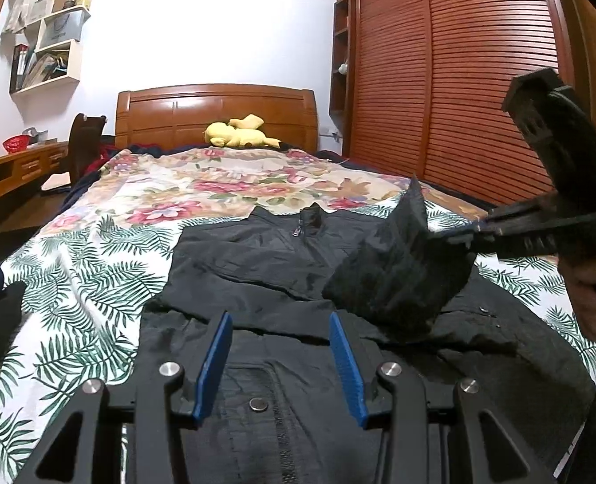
The z-distance from the camera to the wooden headboard at (214, 112) is 165.4cm.
Of the spot at pixel (248, 167) and the snap button at (259, 404), the one farther from the camera is the spot at pixel (248, 167).
The z-distance from the camera to the spot at pixel (214, 308) is 29.6cm.
A string stretched from the spot at pixel (166, 430) to the wooden headboard at (214, 112) would measure 193.3cm.
Between the spot at pixel (164, 378) and the spot at pixel (445, 162), the one that lies farther from the camera is the spot at pixel (445, 162).
The snap button at (259, 404) and the spot at pixel (214, 308) sit about 14.4cm from each other.
From the lens, the spot at pixel (365, 72) is about 148.3cm away.
